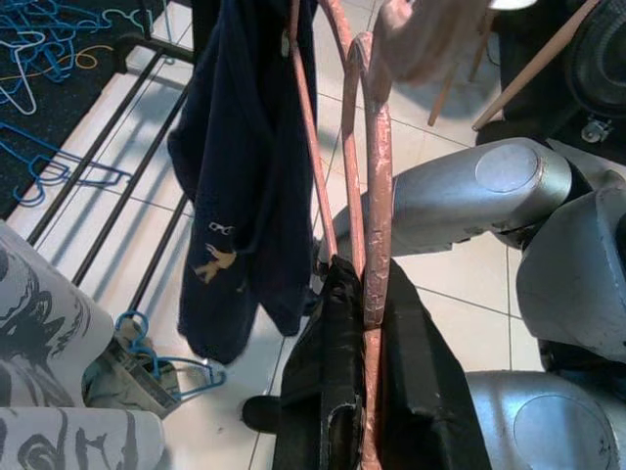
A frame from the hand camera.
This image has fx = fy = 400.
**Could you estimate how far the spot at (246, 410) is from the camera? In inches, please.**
30.1in

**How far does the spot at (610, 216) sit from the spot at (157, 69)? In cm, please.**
118.2cm

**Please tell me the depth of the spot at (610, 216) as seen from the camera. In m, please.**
0.221m

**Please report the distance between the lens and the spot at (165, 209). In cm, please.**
93.1cm

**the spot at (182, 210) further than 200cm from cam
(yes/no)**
no

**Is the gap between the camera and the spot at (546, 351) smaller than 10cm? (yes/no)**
no

